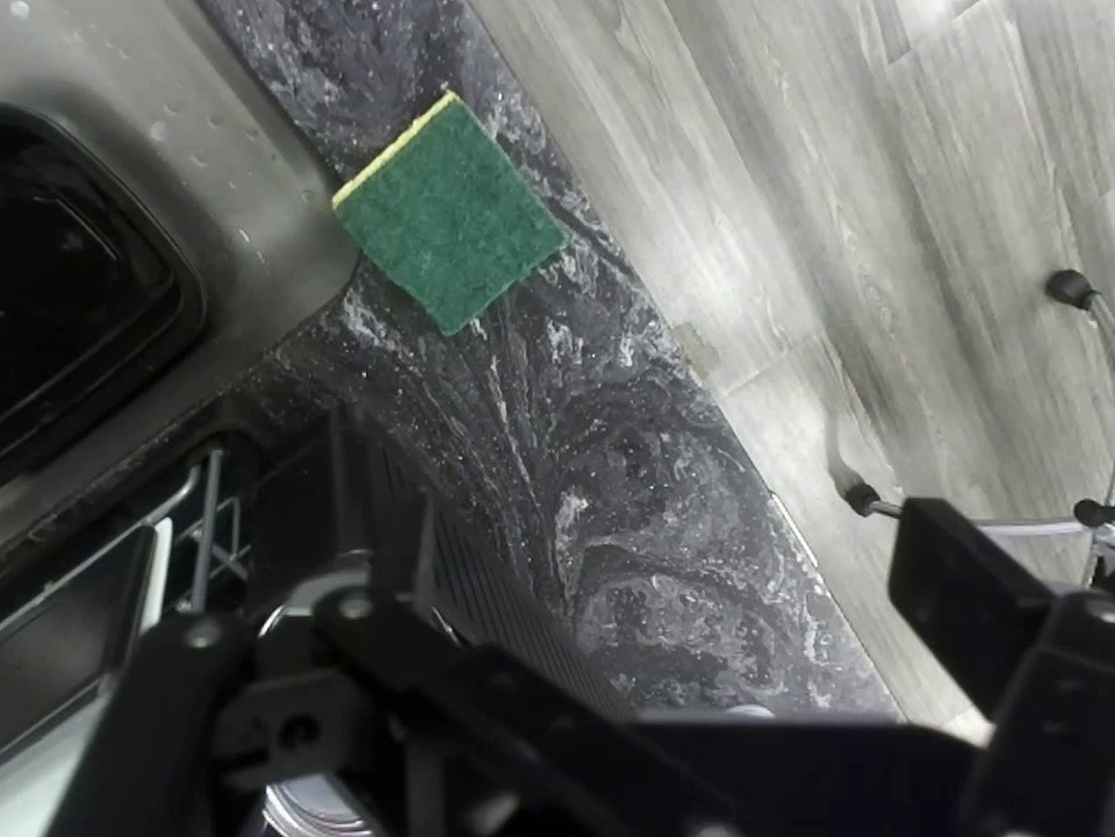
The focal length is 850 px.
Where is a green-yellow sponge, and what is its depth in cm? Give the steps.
Location: (454, 215)
Opposite edges: (387, 147), (509, 287)
Span in pixels = sqrt((509 - 387)^2 + (287 - 147)^2) = 186 px
Physical span: about 7.8 cm
Depth = focal length * physical span / span in pixels = 850 * 7.8 / 186 = 35.6 cm
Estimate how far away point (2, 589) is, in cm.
37.1
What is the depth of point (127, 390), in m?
0.489
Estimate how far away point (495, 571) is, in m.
0.376
